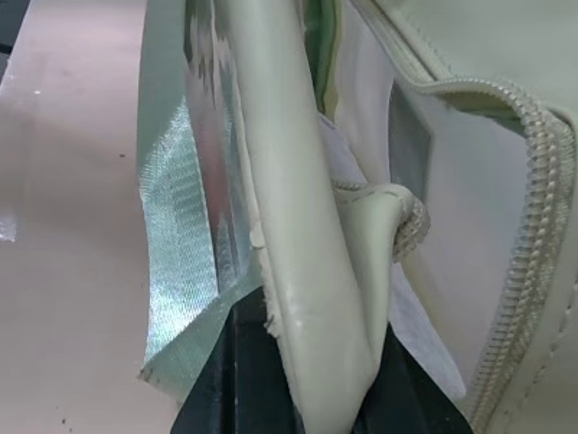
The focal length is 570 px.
Hey, which is nearer the camera, point (531, 316) or point (54, 103)?
A) point (54, 103)
B) point (531, 316)
B
the depth at point (273, 238)?
A) 7.1 cm
B) 15.4 cm
A
how far away is point (280, 0) from the camera in this shot
A) 5.7 cm
B) 9.0 cm
B
What is the distance between point (38, 365) and point (280, 0), measured point to point?
A) 16.6 cm
B) 7.9 cm
A
Estimate the distance from the camera to point (84, 193).
A) 27.6 cm
B) 45.1 cm
A
Tell me the distance between point (38, 415) and point (84, 193).
A) 18.9 cm
B) 12.2 cm
B
Along the viewing direction, how far away is point (38, 415)?
A) 37.6 cm
B) 157.4 cm
C) 76.9 cm
D) 18.4 cm
D
Give me the range from the camera to point (38, 365).
A) 67.1 cm
B) 36.5 cm
C) 19.8 cm
C
